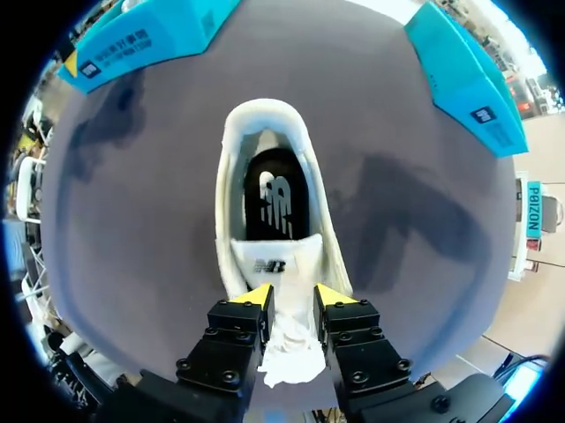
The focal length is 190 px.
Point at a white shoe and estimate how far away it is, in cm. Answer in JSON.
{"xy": [275, 235], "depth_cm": 16.5}
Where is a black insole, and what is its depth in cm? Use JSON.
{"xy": [277, 211], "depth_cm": 16.2}
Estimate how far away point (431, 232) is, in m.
0.235
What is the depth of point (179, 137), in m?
0.181
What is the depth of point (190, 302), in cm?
19.2
